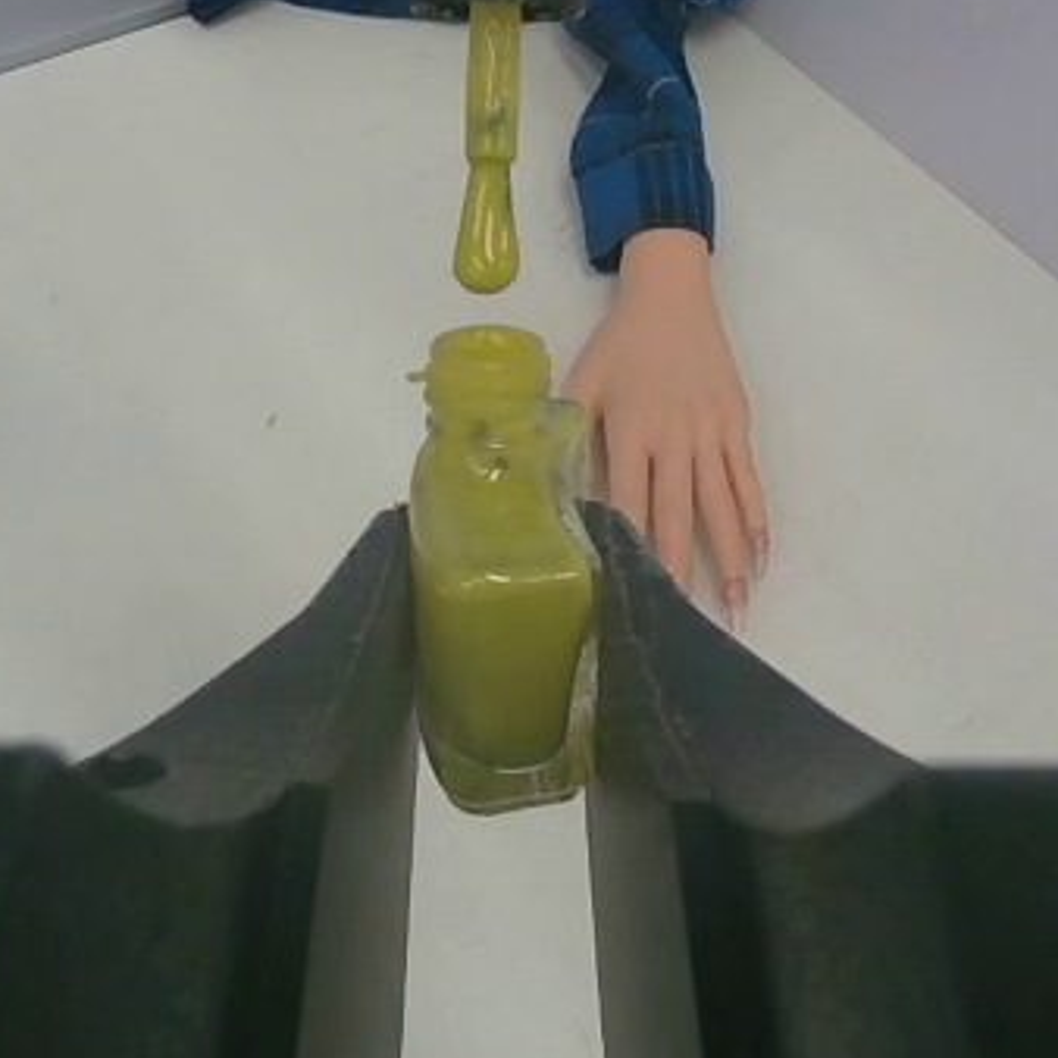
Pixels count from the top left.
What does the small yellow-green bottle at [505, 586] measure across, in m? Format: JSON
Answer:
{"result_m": 0.017}
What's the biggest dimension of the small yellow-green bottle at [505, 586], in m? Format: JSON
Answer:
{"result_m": 0.047}
